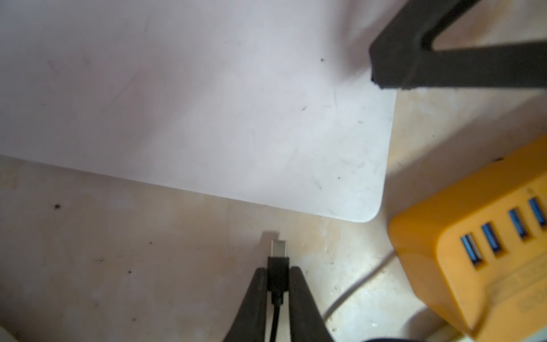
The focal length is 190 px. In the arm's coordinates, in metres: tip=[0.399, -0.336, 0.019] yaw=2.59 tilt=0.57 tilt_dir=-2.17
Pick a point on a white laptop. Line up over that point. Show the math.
White laptop: pixel (207, 104)
Spot straight below the gripper: (275, 277)
Offset right in the picture ~ -0.033 m
Offset up in the picture ~ 0.078 m
Picture right, in the arm's axes = (cos(yaw), sin(yaw)) = (cos(2.59), sin(2.59)) = (-0.852, 0.524)
Picture up, in the arm's axes = (-sin(yaw), cos(yaw)) = (-0.524, -0.852)
Move = offset right * picture right + offset up * picture up = -0.033 * (-0.852, 0.524) + 0.078 * (-0.524, -0.852) = (-0.013, -0.084) m
Target = tip + move = (0.399, -0.336) + (-0.013, -0.084) = (0.386, -0.420) m
Length of the move = sqrt((-0.013)**2 + (-0.084)**2) = 0.085 m
Lined up to begin with (within 0.02 m)? 0.085 >= 0.02, so no
